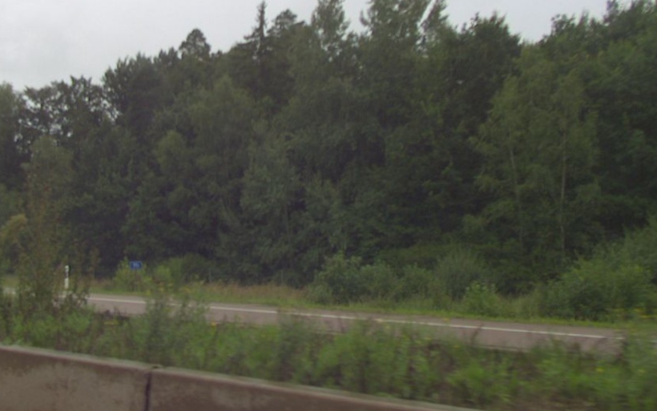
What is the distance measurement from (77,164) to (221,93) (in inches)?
820

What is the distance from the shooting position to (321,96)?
49526 millimetres

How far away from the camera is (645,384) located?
146 inches

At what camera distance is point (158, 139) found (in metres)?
61.7

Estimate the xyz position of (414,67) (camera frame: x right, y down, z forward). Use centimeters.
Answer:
(478, -781, 4921)

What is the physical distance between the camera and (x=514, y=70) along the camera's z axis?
4744cm

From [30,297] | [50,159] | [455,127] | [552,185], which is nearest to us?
[30,297]

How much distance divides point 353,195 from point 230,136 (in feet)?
36.9

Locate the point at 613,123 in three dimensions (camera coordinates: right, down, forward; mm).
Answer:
(13956, -3968, 44688)

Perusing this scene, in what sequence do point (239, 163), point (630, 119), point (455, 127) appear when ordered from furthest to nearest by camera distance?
point (239, 163), point (455, 127), point (630, 119)

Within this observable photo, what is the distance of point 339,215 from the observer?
46.4 m

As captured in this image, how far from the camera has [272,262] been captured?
161 feet

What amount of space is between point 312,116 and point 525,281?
20.0 meters

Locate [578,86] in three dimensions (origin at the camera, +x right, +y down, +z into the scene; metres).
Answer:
(11.23, -5.35, 40.77)

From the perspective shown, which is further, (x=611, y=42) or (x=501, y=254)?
(x=611, y=42)

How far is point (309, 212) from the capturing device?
4754 cm

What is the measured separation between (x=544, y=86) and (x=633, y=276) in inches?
740

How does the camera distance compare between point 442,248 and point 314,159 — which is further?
point 314,159

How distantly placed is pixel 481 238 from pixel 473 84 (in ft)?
29.2

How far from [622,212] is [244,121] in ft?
81.7

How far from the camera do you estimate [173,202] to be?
56.5 m

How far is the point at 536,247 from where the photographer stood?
4451 cm

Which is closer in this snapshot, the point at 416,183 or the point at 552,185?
the point at 552,185
